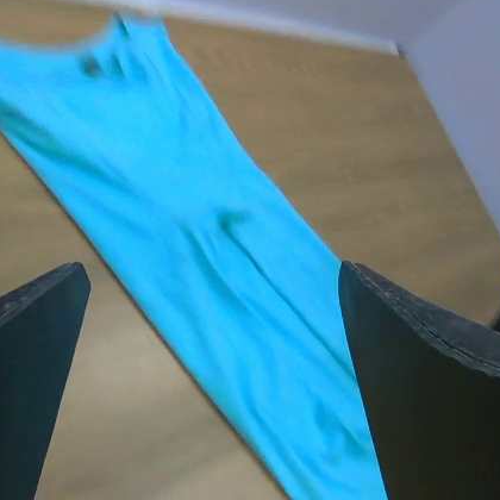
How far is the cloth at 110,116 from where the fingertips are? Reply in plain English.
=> The straight-line distance between the gripper tips and the cloth at 110,116 is 13.2 inches.
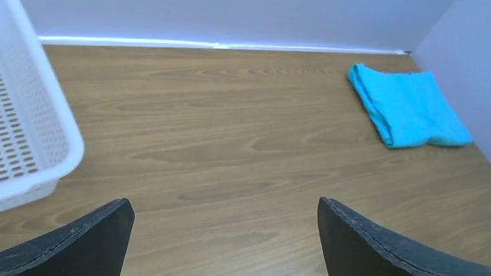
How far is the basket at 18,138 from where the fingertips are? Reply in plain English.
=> The straight-line distance between the gripper tips and the basket at 18,138 is 16.0 inches.
